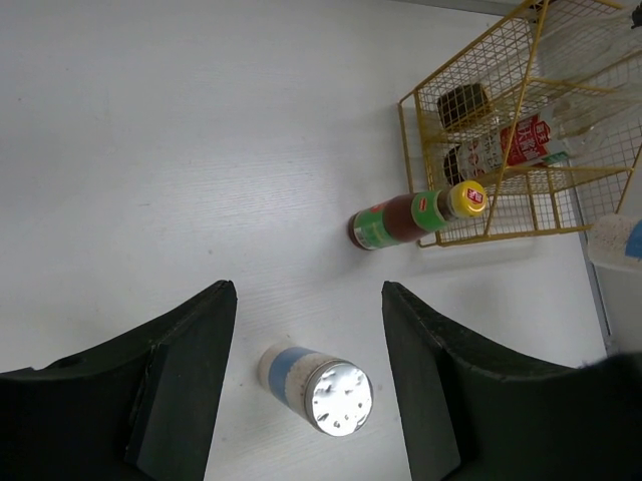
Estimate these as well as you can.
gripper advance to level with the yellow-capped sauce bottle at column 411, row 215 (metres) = 0.189
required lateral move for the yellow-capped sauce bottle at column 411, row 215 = right
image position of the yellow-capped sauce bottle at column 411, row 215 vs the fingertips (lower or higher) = higher
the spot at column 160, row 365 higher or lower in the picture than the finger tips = lower
